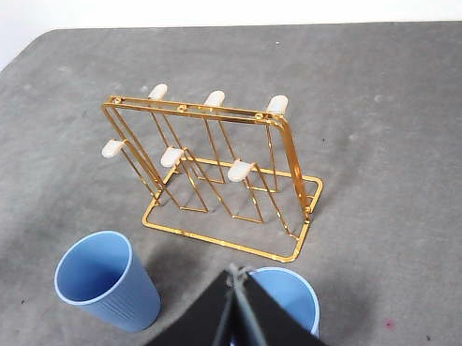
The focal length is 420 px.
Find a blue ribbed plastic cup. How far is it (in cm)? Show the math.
Location: (101, 278)
Edges: (65, 254), (159, 299)
Apparent span = √((159 − 65)² + (299 − 254)²) = 104 px
Physical span ≈ 11.7 cm
Depth = focal length × physical span / apparent span = 420 × 11.7 / 104 = 47.2 cm
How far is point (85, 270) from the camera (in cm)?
46.9
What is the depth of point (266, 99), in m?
0.685
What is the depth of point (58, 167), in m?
0.712
